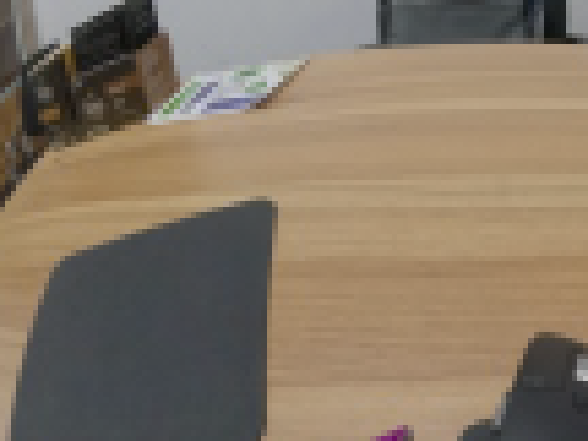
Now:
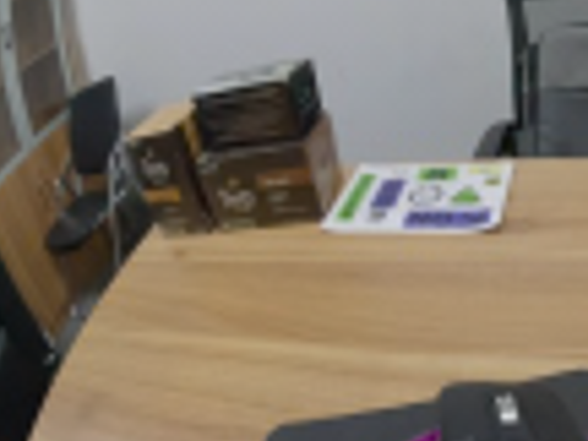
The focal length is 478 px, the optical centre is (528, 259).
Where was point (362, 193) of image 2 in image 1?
[186, 94]
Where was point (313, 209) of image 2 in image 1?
[142, 108]
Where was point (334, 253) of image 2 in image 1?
[146, 138]
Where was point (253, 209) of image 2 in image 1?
[105, 115]
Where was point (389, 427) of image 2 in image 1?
[115, 250]
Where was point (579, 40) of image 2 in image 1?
out of view
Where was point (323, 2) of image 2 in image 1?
out of view
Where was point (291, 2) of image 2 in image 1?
out of view
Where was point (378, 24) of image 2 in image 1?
out of view
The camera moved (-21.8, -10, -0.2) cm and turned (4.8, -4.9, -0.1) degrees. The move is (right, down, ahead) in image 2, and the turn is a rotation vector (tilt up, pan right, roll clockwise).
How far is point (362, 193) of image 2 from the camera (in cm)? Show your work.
In image 1: (186, 94)
Lens distortion: too large to triangulate
Estimated depth ≈ 54.7 cm
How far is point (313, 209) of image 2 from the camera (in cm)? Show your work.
In image 1: (142, 108)
Lens distortion: too large to triangulate
Estimated depth ≈ 49.1 cm
